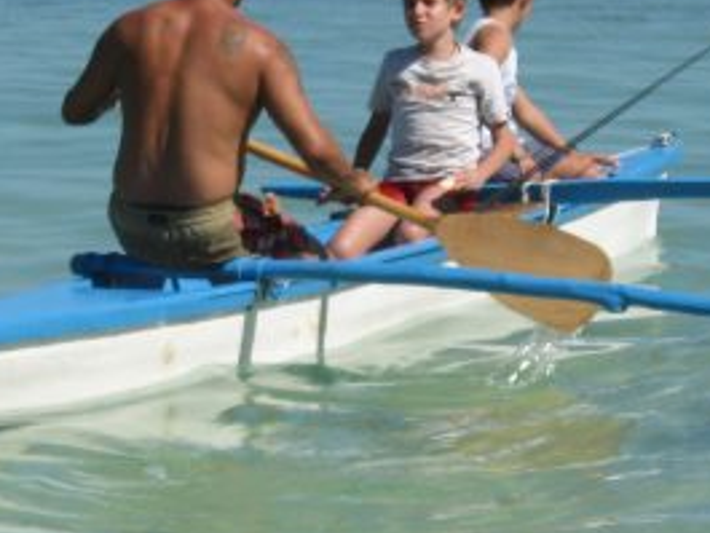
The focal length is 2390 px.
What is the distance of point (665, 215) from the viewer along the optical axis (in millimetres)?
10857

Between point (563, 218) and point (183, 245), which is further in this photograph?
point (563, 218)

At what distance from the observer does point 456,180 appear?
8694 mm

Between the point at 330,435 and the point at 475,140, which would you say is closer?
the point at 330,435

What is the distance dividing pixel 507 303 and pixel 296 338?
0.77m

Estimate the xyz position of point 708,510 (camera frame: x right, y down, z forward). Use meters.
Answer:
(1.00, 0.69, 6.72)

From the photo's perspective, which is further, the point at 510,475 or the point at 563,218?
the point at 563,218

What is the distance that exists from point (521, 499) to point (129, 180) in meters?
1.58

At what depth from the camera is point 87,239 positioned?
10501 millimetres

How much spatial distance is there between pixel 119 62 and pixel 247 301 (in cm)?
105

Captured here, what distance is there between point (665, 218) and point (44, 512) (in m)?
4.76

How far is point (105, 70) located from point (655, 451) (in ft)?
6.63

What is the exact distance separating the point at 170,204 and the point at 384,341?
1.35 m

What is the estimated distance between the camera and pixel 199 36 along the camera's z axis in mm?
6957

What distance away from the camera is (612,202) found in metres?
9.24

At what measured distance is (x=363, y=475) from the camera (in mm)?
7046

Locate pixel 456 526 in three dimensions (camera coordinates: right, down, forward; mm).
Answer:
(281, 717, 6582)

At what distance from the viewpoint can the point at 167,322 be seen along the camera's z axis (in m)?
7.54

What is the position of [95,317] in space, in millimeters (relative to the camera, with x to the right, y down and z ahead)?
(-797, 156, 7310)

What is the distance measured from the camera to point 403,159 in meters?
8.77

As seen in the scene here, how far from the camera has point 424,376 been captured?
26.7 ft
